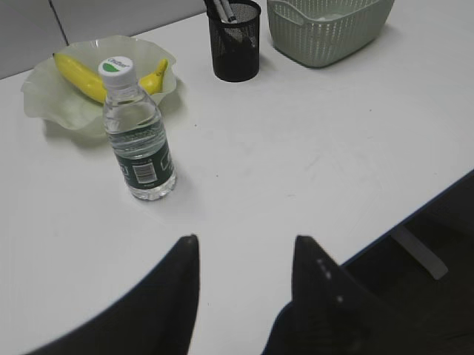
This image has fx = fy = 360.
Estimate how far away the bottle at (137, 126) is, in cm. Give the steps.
Real size ≈ 5.5 cm
Endpoints: (108, 136), (162, 119)
Size in pixels = √((162 − 108)² + (136 − 119)²) = 57 px
Distance from the camera = focal length × real size / size in pixels = 360 × 5.5 / 57 = 34.7 cm
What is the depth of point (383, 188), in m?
0.437
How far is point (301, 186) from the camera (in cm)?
44.3
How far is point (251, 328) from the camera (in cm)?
33.5
